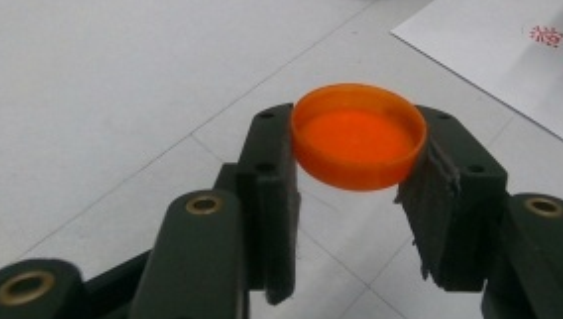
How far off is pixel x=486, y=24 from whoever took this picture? Roughly 0.208 m from the viewpoint.
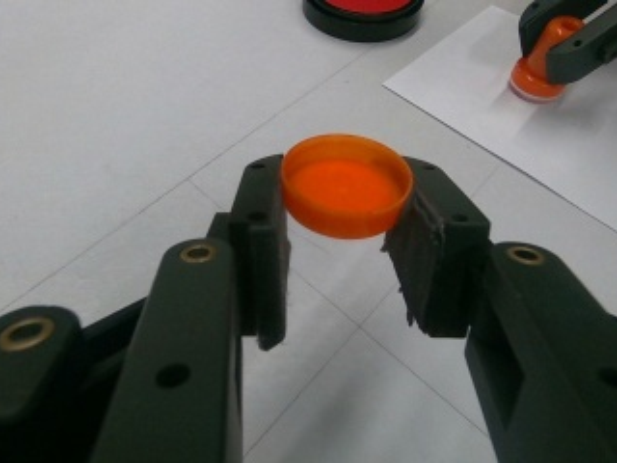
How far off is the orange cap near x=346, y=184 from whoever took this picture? Roughly 0.105 m from the viewpoint.
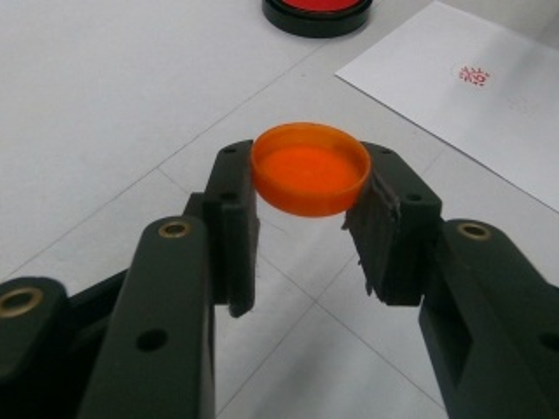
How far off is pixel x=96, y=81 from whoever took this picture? Roughly 0.198 m from the viewpoint.
